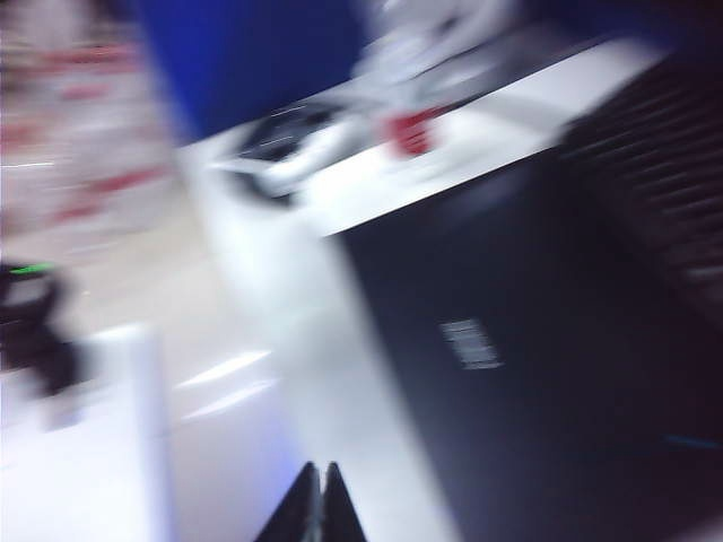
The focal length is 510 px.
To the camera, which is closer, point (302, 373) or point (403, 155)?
point (302, 373)

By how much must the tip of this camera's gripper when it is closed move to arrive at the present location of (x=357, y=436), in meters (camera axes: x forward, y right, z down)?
(0.293, 0.001, 0.089)

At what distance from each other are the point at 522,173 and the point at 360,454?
310mm

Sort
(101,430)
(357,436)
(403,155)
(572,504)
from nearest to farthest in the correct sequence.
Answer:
1. (572,504)
2. (357,436)
3. (101,430)
4. (403,155)

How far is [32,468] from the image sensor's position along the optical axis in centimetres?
44.6

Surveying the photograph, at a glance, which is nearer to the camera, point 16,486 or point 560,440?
point 560,440

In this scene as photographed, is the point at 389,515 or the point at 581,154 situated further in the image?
the point at 581,154

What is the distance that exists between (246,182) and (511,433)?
0.423m

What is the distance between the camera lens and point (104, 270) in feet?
1.977

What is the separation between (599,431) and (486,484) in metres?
0.083

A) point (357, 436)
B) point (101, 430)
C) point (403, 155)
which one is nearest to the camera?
point (357, 436)

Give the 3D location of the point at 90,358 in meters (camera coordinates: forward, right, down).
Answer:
(0.512, -0.275, 0.089)

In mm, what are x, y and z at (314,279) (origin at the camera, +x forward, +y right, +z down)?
(495, -52, 10)

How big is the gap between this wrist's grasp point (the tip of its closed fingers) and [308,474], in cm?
0.6

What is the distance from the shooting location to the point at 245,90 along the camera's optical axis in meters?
0.684

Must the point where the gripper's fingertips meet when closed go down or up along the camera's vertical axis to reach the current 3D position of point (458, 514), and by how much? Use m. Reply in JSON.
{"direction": "down", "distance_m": 0.120}

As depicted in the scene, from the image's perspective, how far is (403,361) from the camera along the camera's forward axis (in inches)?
16.06

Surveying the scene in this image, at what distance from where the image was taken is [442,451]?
14.06 inches

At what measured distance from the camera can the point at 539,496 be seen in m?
0.327

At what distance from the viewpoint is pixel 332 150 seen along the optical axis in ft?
2.043

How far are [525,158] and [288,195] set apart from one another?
26.1 centimetres

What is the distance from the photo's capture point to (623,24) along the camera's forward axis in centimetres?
63.9

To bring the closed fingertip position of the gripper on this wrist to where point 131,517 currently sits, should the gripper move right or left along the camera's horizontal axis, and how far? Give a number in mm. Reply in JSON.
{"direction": "left", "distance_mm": 174}

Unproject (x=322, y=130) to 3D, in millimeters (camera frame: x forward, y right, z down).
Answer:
(654, -58, -177)

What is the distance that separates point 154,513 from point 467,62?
641mm

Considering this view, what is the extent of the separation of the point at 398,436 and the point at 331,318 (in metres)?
0.125

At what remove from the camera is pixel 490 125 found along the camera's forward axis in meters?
0.596
